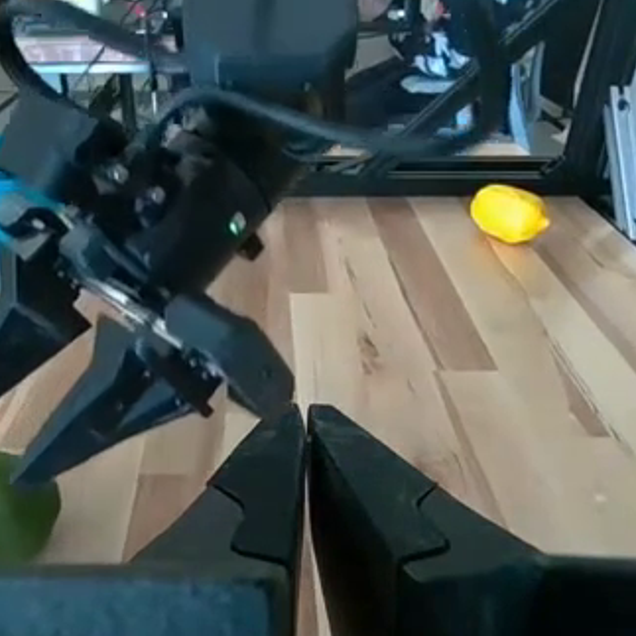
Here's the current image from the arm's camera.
Query: Can you estimate how long the yellow fruit at (510, 215) is, in centimeters? A rough figure will do. Tell me briefly.
Result: Best guess, 6 cm.
Query: Measure the width of the yellow fruit at (510, 215) from the image. I need it in centimeters. A rough figure will do. Tell me briefly.
Result: Close to 4 cm.
